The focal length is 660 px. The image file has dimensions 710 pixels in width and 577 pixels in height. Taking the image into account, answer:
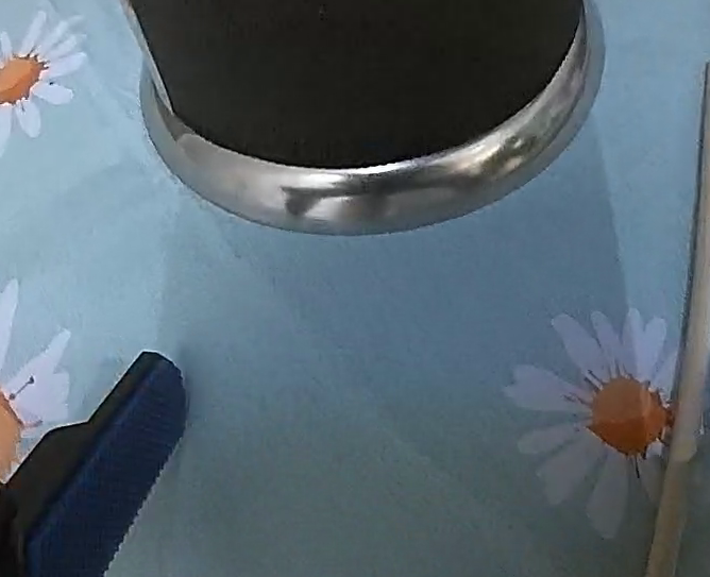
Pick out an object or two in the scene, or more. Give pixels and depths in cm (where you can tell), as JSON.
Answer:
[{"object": "pale blue daisy-print tablecloth", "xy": [341, 390], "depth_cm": 12.1}, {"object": "shiny steel base ring", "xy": [340, 200]}]

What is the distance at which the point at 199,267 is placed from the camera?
0.135 meters

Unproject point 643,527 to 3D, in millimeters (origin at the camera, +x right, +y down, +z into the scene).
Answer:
(48, 44, 102)

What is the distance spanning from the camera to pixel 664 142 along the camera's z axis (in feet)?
0.438

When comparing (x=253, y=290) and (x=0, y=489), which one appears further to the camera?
(x=253, y=290)

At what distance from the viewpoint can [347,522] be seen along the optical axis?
0.110m

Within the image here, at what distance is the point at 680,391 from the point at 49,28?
0.195 m

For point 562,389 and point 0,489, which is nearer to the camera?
point 0,489

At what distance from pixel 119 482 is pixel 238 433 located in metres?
0.028

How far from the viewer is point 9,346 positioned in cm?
13.2

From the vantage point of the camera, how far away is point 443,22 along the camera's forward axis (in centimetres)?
10.1

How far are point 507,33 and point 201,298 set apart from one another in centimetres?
7.9

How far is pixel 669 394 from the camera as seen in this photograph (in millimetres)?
111

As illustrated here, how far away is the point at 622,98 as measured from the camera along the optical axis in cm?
14.0

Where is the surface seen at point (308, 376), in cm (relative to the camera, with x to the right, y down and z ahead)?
(-0.9, 1.7, 12.3)

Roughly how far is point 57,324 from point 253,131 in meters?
0.060

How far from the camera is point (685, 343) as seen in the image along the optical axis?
0.115 metres

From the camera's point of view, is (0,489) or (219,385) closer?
(0,489)
